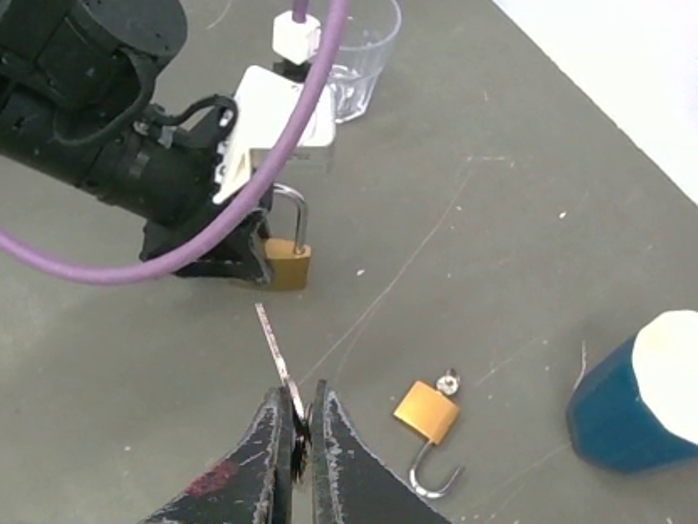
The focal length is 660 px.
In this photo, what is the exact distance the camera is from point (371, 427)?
44.6 centimetres

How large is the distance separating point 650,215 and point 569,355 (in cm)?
16.6

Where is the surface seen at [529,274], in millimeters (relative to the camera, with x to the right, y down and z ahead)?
(143, 11, 530)

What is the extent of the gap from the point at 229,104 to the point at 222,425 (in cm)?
20.8

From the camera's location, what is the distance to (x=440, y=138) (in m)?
0.588

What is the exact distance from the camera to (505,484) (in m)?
0.440

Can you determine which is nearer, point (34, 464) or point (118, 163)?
point (118, 163)

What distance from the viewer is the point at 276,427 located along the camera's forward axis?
11.5cm

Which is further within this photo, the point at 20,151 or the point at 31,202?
the point at 31,202

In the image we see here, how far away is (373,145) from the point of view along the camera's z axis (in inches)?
22.57

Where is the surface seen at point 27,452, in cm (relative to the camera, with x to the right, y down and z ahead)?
(-20.6, 12.2, 40.3)

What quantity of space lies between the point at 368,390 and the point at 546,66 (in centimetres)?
38.4

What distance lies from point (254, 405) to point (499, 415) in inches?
6.82

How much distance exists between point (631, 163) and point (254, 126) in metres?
0.409

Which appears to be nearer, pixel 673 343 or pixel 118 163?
pixel 118 163

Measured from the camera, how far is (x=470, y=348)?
0.488m

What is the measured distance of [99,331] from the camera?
0.452 meters

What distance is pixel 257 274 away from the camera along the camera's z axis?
452mm

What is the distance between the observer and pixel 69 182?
1.122 ft

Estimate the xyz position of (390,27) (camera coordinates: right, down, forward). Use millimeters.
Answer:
(31, -182, 530)

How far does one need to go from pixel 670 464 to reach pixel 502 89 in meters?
0.373

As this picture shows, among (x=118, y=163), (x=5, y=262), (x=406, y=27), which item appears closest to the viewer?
(x=118, y=163)

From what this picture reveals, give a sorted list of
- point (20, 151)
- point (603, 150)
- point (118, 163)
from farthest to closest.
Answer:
point (603, 150) > point (118, 163) > point (20, 151)
